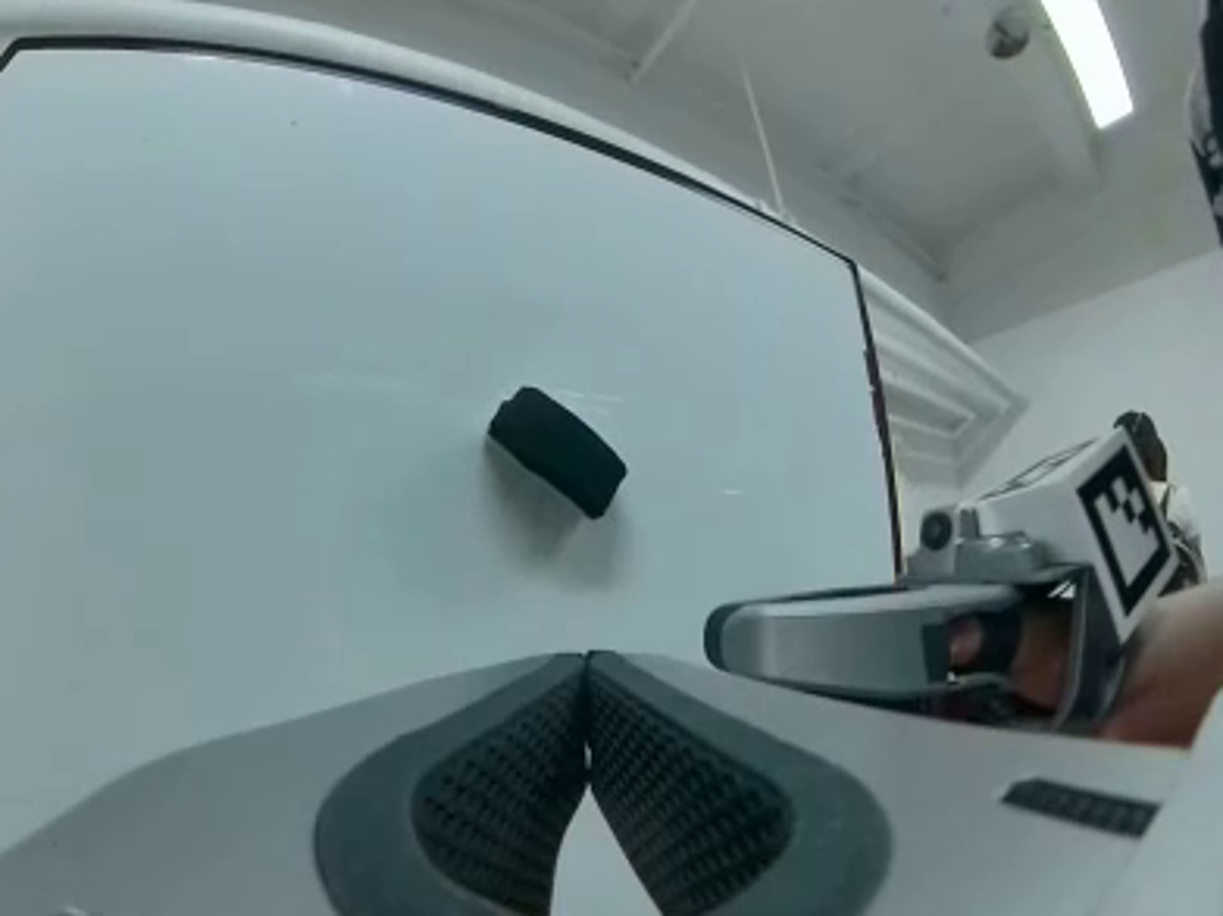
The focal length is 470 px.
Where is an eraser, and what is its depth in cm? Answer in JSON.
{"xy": [561, 454], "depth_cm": 35.5}
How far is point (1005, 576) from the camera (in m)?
0.138
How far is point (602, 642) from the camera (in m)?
0.377
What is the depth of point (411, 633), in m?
0.313
